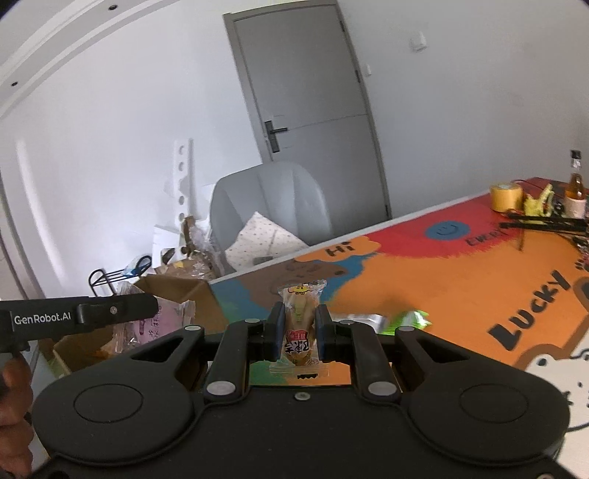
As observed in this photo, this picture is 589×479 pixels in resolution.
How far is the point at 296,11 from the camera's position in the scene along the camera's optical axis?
5.076ft

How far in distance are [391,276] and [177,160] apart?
1802mm

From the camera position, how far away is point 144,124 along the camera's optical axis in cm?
164.2

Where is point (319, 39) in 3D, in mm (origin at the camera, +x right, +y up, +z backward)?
(127, 1536, -1655)

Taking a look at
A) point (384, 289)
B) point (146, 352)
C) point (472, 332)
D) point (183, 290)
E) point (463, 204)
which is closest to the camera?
point (146, 352)

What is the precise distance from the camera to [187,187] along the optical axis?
1793mm

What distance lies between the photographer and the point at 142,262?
1730 mm

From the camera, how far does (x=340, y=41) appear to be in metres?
1.68

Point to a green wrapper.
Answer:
[412,319]

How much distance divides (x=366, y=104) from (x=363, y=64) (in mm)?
327

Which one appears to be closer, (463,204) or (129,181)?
(463,204)

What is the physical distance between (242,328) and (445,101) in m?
1.39

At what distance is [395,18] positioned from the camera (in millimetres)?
1073

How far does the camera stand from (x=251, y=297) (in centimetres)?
46.9

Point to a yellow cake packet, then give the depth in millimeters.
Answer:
(300, 324), 123 millimeters

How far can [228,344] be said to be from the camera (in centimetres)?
7.9

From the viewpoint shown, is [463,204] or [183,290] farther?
[463,204]

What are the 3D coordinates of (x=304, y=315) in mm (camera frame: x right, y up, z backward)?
(1, -34, -125)

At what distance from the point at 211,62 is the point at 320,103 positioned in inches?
34.00
